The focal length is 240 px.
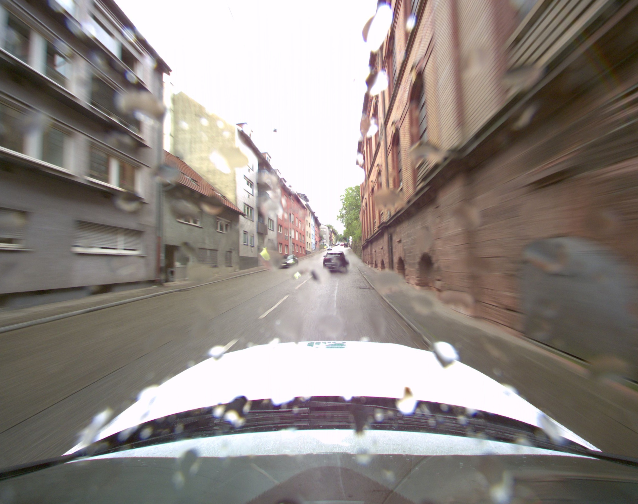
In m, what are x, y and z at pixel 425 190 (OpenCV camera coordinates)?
(2.87, -1.66, 6.70)

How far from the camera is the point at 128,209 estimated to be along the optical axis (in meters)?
10.8

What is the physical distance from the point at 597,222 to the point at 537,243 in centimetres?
80

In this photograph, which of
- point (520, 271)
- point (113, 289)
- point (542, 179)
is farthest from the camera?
point (113, 289)

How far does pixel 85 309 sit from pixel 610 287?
11.3 m

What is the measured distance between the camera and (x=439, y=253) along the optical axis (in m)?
6.38

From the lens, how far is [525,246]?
11.5ft

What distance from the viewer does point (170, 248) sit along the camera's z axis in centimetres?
1519

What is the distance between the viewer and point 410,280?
9.61 m

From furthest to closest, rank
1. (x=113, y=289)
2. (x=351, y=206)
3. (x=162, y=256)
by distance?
(x=351, y=206), (x=162, y=256), (x=113, y=289)

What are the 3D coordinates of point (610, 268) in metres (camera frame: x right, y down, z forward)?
(2.93, 0.18, 2.43)

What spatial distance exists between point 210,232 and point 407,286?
14.2 metres

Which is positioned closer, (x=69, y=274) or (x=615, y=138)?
(x=615, y=138)

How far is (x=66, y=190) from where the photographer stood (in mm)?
8415

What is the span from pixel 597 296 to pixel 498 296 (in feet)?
5.31

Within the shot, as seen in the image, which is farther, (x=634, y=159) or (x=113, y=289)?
(x=113, y=289)

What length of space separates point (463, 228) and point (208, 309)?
21.7 feet

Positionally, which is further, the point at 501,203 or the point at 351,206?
the point at 351,206

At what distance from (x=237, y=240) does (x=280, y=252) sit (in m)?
14.0

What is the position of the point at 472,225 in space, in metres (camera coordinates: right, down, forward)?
(3.06, -0.51, 4.90)

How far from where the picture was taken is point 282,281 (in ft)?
41.1

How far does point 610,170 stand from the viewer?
238 cm

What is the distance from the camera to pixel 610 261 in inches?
95.8
